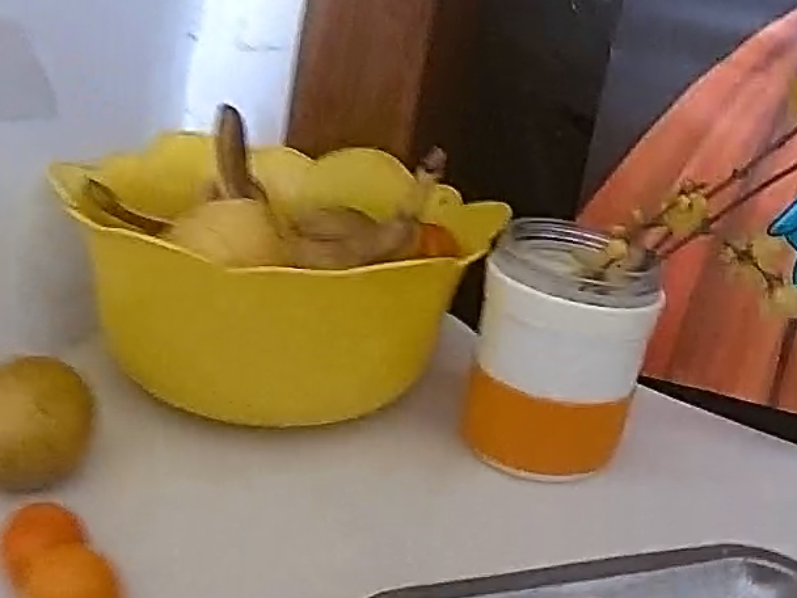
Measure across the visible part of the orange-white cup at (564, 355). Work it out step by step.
Real size ≈ 7.4 cm
Edges: (480, 329), (637, 379)
Size in the image = √((637 - 480)² + (379 - 329)²) = 165 px
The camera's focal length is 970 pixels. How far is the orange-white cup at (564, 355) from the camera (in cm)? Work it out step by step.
Depth = focal length · real size / size in the image = 970 · 7.4 / 165 = 43.5 cm
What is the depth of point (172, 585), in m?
0.326
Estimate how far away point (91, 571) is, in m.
0.279
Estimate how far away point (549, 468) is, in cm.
44.7
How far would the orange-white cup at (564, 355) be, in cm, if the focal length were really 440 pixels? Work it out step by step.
Depth = focal length · real size / size in the image = 440 · 7.4 / 165 = 19.7 cm
